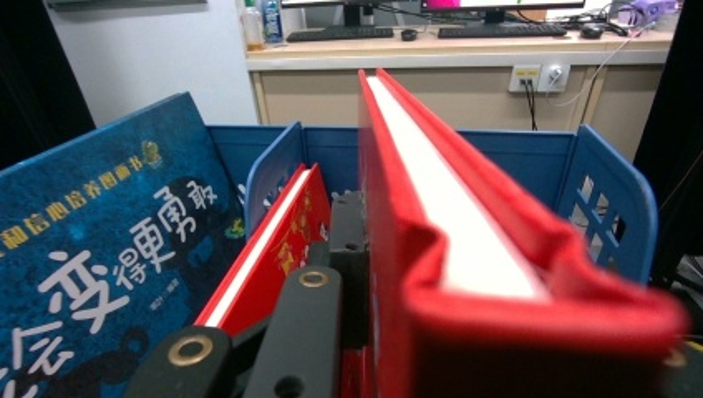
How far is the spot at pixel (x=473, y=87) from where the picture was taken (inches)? The spot at pixel (x=473, y=87) sits about 49.0 inches away.
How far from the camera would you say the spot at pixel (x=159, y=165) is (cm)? The camera is 20.8 centimeters from the spot at pixel (x=159, y=165).
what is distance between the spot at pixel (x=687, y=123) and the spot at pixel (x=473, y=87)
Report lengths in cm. Roughly 58.0 centimeters in a straight line.
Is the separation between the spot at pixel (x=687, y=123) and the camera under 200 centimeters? Yes.
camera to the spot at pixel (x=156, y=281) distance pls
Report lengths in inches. The spot at pixel (x=156, y=281) sits about 7.7 inches away.
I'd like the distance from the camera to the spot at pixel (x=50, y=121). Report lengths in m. Estimated at 1.276 meters.
